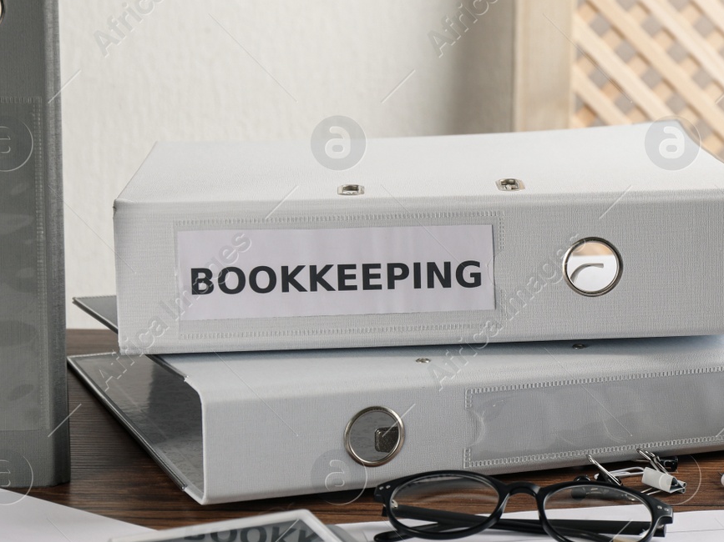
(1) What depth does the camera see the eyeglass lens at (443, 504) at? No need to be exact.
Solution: 781 mm
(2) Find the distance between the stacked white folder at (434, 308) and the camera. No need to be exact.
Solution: 847 mm
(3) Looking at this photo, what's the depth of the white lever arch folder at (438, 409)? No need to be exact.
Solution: 822 mm
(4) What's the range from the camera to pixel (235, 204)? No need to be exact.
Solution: 824 mm
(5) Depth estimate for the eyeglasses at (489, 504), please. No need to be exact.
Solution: 791 mm
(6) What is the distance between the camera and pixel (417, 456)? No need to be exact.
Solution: 823 mm
